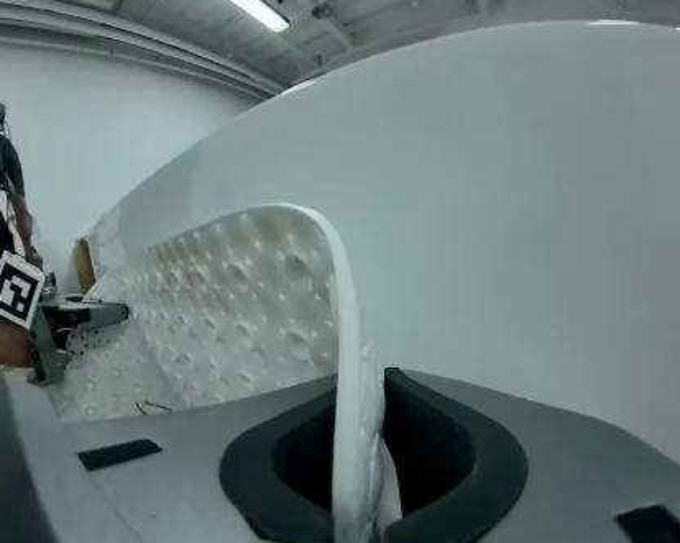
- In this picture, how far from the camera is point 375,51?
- roughly 95.5 inches
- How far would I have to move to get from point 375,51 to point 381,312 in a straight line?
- roughly 138.4 inches
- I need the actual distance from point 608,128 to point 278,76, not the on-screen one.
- roughly 164.9 inches
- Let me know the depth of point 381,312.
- roughly 13.1 inches
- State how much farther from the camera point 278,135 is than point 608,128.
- roughly 9.1 inches
